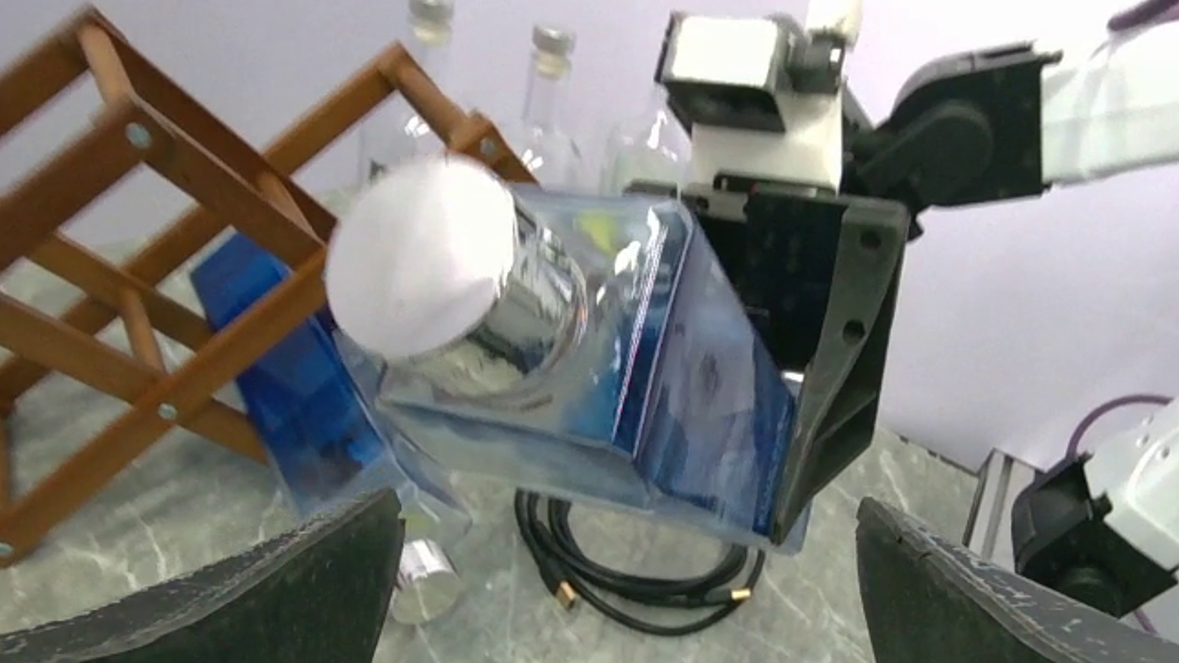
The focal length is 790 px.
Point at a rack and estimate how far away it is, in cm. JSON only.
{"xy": [152, 128], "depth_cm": 31.5}
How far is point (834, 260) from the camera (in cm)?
28.4
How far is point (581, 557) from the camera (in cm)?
48.8
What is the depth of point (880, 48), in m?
0.644
